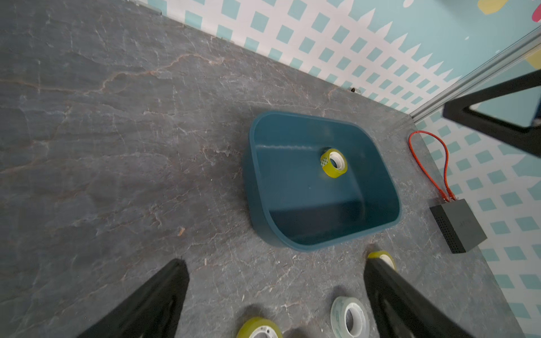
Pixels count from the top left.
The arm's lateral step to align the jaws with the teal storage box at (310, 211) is 0.06 m right.
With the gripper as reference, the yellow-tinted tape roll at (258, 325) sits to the left.
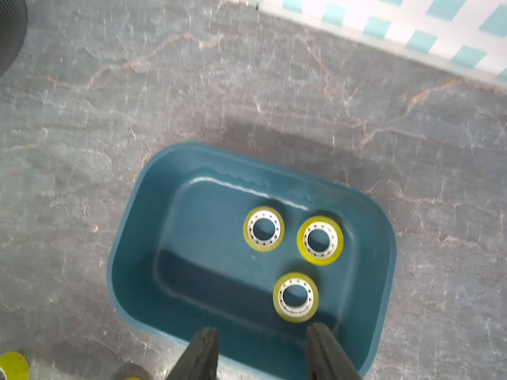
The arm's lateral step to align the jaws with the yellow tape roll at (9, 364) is 0.28 m left.
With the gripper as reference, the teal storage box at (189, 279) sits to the left.
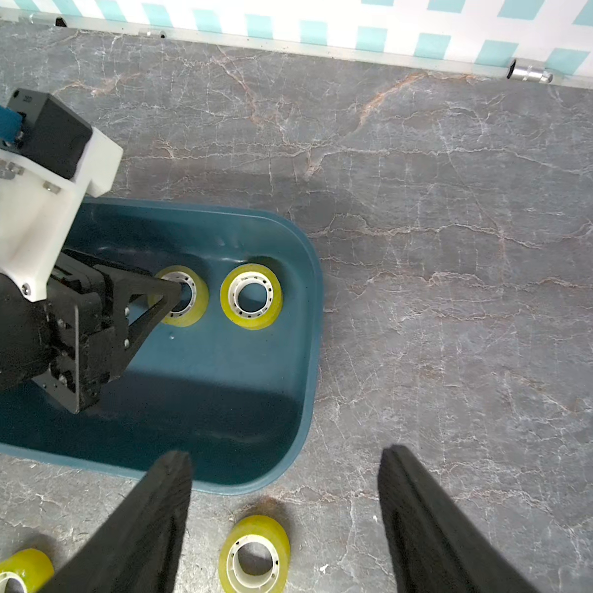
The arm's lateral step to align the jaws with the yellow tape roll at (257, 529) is 0.02 m left.
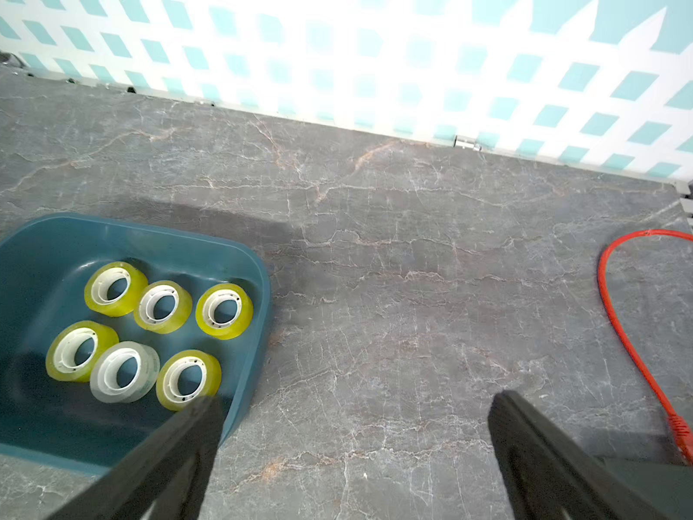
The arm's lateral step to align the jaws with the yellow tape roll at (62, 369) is 0.26 m left.
